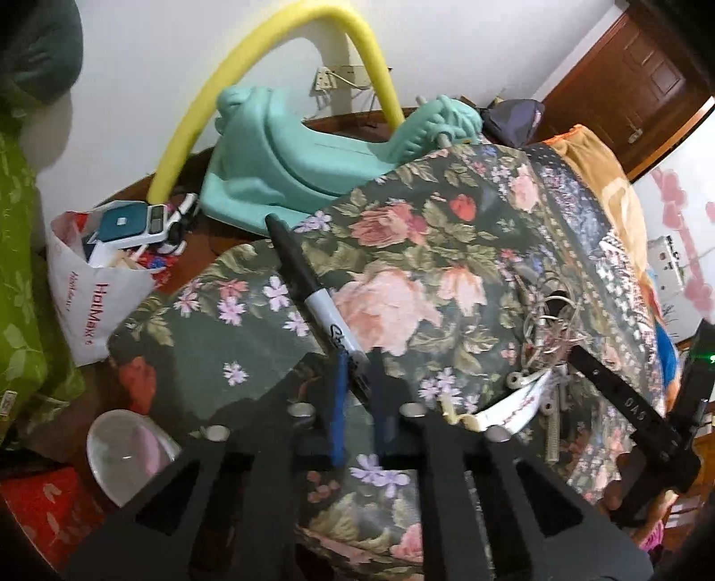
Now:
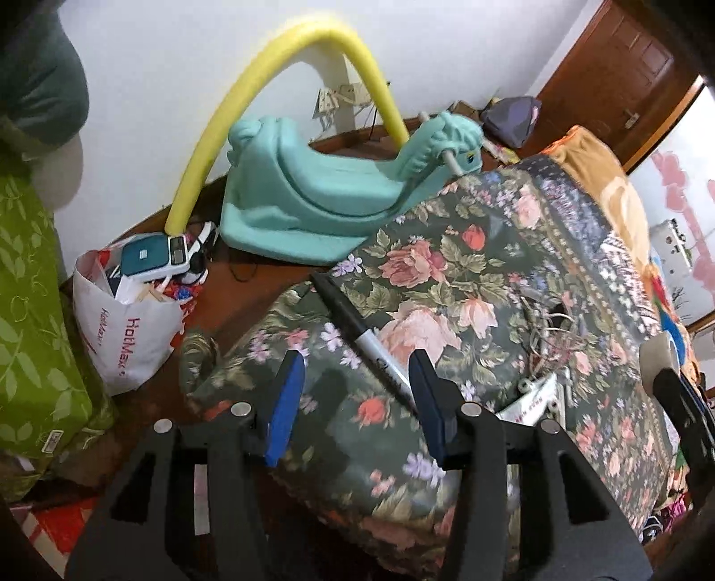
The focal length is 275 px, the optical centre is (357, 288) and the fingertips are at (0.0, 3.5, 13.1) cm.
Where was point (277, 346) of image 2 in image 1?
[208, 296]
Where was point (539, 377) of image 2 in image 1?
[532, 372]
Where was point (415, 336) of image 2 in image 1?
[381, 304]
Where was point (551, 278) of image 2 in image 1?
[547, 263]
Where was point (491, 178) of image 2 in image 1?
[487, 151]
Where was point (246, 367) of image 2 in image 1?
[168, 318]
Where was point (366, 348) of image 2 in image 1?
[317, 312]
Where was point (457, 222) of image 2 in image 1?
[446, 189]
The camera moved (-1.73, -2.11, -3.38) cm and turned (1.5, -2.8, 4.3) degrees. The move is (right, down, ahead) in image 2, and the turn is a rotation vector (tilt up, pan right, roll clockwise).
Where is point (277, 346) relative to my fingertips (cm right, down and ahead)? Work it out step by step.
Same point in image 1: (208, 296)
Lens distortion: too large to triangulate
Depth by eye ~ 15.1 cm
Right of the camera ~ -4.6 cm
Down from the camera ~ 3.3 cm
From the fingertips = (right, down, depth) - fingertips = (-4.6, 3.3, 15.1) - (0.0, 3.5, 13.1) = (-4.6, -0.2, 2.0) cm
Would closing now pinch that exact spot? no
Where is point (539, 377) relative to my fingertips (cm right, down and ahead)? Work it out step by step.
Same point in image 1: (532, 372)
Lens distortion: too large to triangulate
Depth by eye ~ 18.9 cm
Right of the camera ~ 15.6 cm
Down from the camera ~ 7.7 cm
From the fingertips = (right, down, depth) - fingertips = (15.6, 7.7, 18.9) - (0.0, 3.5, 13.1) = (15.6, 4.2, 5.8) cm
Would closing now pinch that exact spot? no
